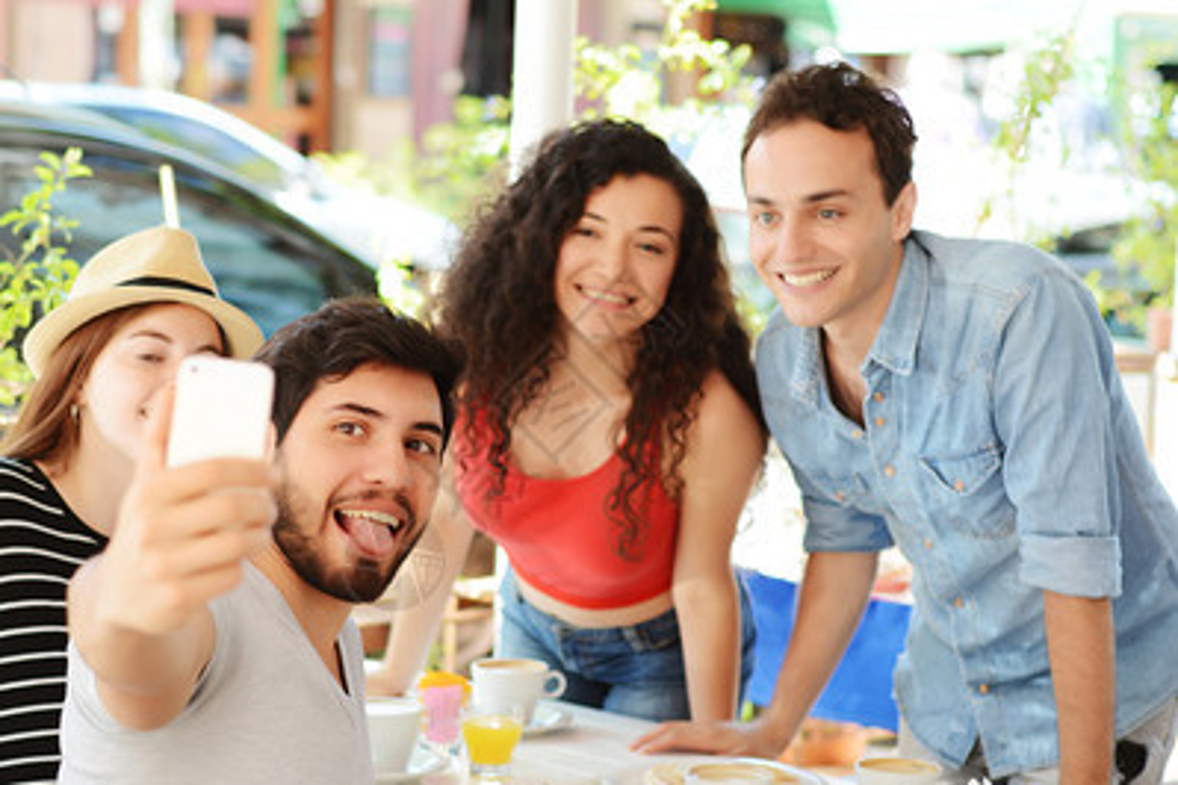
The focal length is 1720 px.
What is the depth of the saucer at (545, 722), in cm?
256.2
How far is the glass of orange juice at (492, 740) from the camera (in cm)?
230.9
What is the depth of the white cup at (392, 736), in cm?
229.3
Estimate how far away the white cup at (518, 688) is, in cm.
251.4
